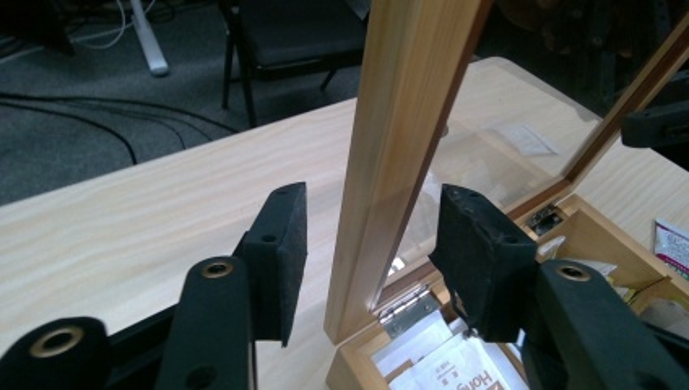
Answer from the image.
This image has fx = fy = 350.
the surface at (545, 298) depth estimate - 0.063 m.
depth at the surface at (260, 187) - 0.342 m.
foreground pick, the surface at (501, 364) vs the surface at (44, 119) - The surface at (501, 364).
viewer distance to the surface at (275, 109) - 1.410 m.
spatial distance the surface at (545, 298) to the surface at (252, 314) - 0.055 m.
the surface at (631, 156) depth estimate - 0.442 m.
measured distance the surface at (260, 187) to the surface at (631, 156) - 0.456 m.
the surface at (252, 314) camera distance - 0.071 m.
